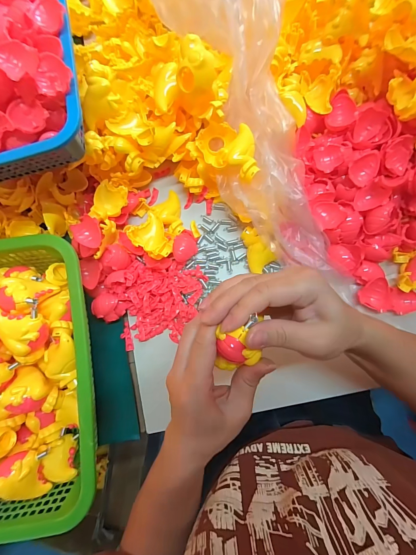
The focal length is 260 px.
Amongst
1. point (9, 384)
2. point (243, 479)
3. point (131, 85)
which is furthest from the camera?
point (131, 85)

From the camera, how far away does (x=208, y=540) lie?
22.6cm

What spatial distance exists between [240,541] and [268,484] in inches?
2.53

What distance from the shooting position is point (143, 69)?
35.5 cm

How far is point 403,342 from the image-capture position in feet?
0.80

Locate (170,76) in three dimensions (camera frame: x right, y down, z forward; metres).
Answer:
(-0.049, -0.263, 0.340)

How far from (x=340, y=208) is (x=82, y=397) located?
0.41m

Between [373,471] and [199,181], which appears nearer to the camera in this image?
[373,471]

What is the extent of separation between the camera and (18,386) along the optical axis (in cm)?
31.8

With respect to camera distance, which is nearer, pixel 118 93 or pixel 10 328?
pixel 10 328

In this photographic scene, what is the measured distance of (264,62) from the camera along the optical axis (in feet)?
1.07

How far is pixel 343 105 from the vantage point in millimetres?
367

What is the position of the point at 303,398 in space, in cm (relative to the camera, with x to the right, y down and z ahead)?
(14.6, 18.5, 39.7)

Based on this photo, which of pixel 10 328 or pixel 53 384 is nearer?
pixel 10 328

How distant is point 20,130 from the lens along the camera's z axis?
274mm

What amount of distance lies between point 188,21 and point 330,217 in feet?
1.05

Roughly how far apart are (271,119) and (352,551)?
0.44 m

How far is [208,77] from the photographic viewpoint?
1.011ft

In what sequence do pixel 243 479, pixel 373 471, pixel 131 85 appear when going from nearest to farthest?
pixel 373 471 < pixel 243 479 < pixel 131 85

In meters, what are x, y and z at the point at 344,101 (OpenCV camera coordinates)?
(0.192, -0.249, 0.367)

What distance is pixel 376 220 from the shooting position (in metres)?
0.36

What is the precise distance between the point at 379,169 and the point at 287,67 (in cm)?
19.4

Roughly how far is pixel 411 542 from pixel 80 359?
1.117ft
